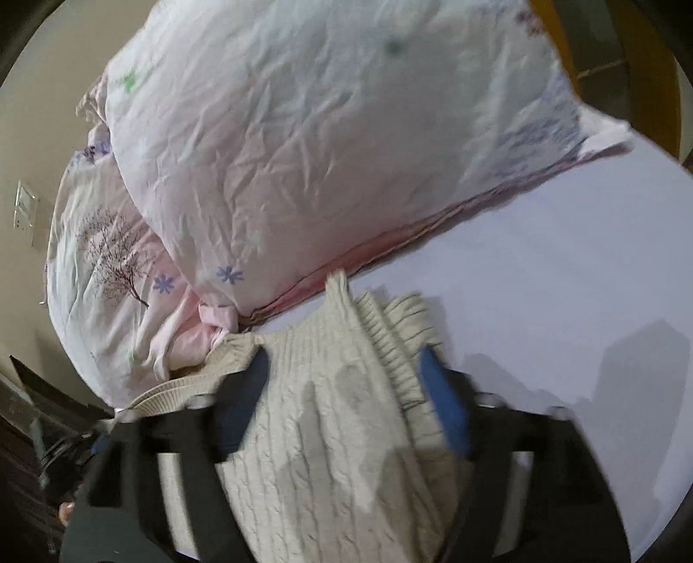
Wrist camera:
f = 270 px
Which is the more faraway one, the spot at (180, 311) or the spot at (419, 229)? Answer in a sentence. In terms of distance to the camera, between the spot at (180, 311) and the spot at (419, 229) the larger belongs to the spot at (180, 311).
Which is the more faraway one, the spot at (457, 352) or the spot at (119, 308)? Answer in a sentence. In terms of distance to the camera, between the spot at (457, 352) and the spot at (119, 308) the larger belongs to the spot at (119, 308).
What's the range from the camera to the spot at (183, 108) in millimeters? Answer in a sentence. By my estimate, the spot at (183, 108) is 120 millimeters from the camera.
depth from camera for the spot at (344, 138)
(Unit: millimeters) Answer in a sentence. The spot at (344, 138) lies at roughly 138 millimeters from the camera.
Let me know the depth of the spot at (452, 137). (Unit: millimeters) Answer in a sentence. In this image, the depth of the spot at (452, 137) is roughly 142 millimeters.
